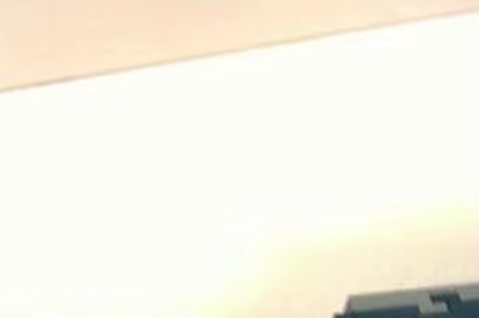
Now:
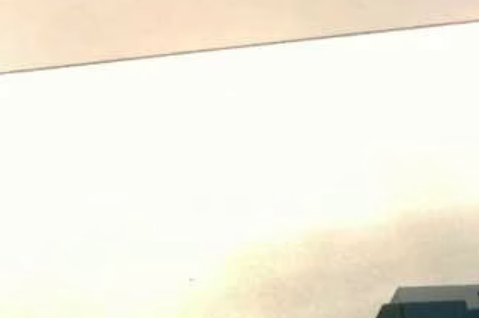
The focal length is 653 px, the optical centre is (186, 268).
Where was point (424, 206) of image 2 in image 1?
[378, 209]
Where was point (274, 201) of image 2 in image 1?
[228, 214]
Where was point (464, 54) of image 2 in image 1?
[411, 55]
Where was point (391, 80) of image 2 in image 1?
[340, 85]
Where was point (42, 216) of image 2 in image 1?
out of view
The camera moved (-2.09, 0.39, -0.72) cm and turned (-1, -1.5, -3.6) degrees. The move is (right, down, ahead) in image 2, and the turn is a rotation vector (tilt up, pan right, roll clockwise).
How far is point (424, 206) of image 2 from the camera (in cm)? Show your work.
Match in image 1: (378, 209)
Lens distortion: small
Without the rotation = (378, 209) rotated by (1, 1.5, 3.6) degrees = (401, 210)
Shift in x = 401 - 424 = -23 px
Pixels from centre = 401 - 186 = 215 px
Depth = (focal length * move right - pixels from centre * move ahead) / shift = (653 * (-2.09) - 215 * (-0.72)) / (-23) = (-1364.77 - (-154.8)) / (-23) = -1209.97 / (-23) = 52.6 cm
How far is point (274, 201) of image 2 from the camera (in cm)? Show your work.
Match in image 1: (228, 214)
Lens distortion: small
Without the rotation = (228, 214) rotated by (1, 1.5, 3.6) degrees = (249, 206)
Shift in x = 249 - 274 = -25 px
Pixels from centre = 249 - 186 = 63 px
Depth = (focal length * move right - pixels from centre * move ahead) / shift = (653 * (-2.09) - 63 * (-0.72)) / (-25) = (-1364.77 - (-45.36)) / (-25) = -1319.41 / (-25) = 52.8 cm
